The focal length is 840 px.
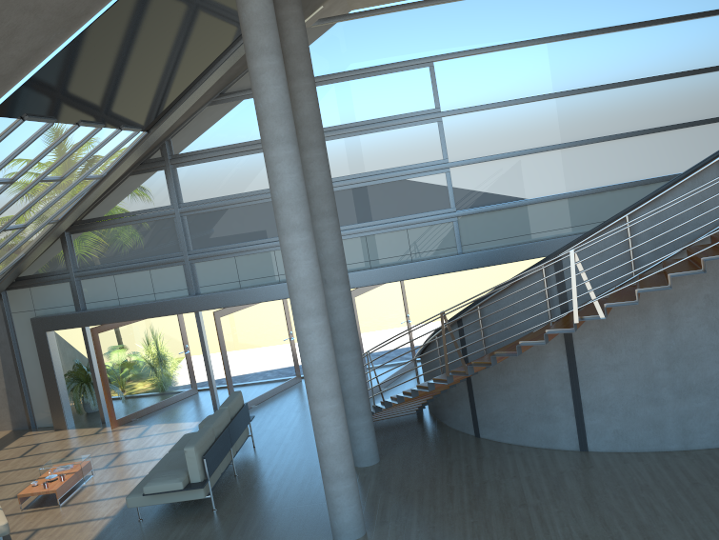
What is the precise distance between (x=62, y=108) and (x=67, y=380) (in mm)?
8688

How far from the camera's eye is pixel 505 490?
9980 millimetres

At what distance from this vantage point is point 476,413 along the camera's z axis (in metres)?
11.9

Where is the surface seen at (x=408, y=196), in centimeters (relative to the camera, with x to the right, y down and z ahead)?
(87, -131, 1512)

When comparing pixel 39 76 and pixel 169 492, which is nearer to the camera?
pixel 39 76

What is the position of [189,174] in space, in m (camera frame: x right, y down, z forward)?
(-3.10, -1.74, 15.49)

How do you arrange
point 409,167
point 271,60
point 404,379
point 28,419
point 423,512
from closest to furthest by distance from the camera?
point 271,60 < point 423,512 < point 409,167 < point 404,379 < point 28,419

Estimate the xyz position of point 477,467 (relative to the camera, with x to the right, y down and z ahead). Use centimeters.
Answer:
(153, 255, 1087)

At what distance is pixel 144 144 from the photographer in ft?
46.7

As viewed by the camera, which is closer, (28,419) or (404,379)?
(404,379)

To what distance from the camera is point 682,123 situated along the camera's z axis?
15.1 meters

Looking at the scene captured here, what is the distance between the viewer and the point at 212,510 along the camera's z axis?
35.8 feet

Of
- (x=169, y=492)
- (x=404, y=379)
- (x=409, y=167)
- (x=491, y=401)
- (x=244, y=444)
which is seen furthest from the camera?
(x=404, y=379)

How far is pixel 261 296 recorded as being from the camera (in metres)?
15.3

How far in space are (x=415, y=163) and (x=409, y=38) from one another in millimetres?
2161

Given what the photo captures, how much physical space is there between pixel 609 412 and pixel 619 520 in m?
2.04

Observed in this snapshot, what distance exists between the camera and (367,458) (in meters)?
11.6

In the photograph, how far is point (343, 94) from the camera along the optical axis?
15.0 m

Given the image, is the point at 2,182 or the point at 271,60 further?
the point at 2,182

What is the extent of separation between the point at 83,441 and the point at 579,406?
30.6ft

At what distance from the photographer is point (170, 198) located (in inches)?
615

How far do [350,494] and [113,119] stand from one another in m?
6.45

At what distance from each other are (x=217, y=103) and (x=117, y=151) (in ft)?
7.34
